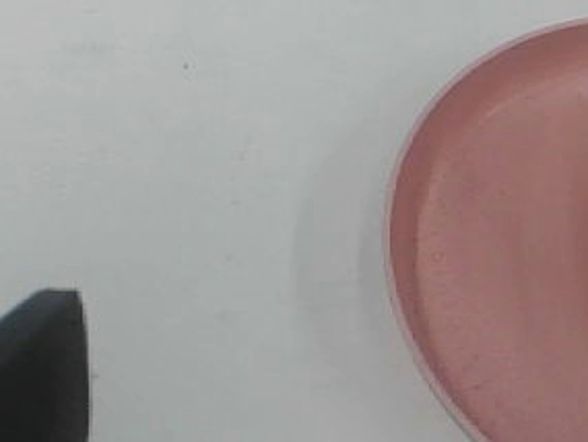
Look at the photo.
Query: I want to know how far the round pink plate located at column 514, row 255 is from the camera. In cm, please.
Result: Around 39.5 centimetres.
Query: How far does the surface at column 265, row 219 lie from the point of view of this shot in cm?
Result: I'd estimate 41.9 centimetres.
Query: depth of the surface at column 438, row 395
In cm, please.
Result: About 34.6 centimetres.
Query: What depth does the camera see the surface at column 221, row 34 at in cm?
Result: 48.0 centimetres or so.
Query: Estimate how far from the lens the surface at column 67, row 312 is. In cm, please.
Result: It's 11.4 centimetres away.
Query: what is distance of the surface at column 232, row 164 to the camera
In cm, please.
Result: Close to 43.7 centimetres.
